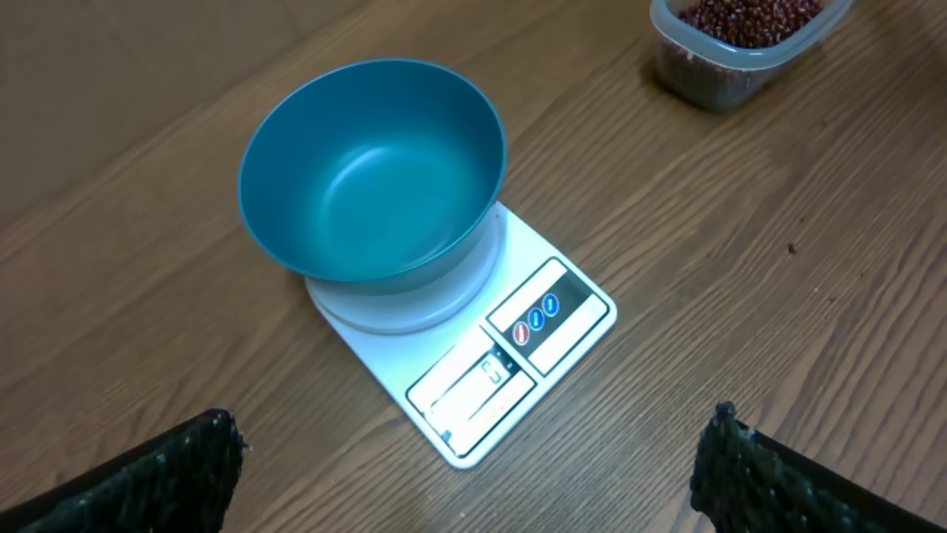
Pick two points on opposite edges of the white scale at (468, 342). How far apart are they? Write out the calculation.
Physical span ≈ 15.0 cm
Edge pixels: (380, 381), (545, 241)
Apparent span = √((545 − 380)² + (381 − 241)²) = 216 px
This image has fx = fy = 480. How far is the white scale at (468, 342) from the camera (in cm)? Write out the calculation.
Depth = focal length × physical span / apparent span = 480 × 15.0 / 216 = 33.3 cm
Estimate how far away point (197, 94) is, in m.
0.48
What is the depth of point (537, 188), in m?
0.40
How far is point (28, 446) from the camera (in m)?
0.34
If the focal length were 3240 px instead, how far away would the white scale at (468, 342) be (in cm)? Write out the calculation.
Depth = focal length × physical span / apparent span = 3240 × 15.0 / 216 = 225.0 cm
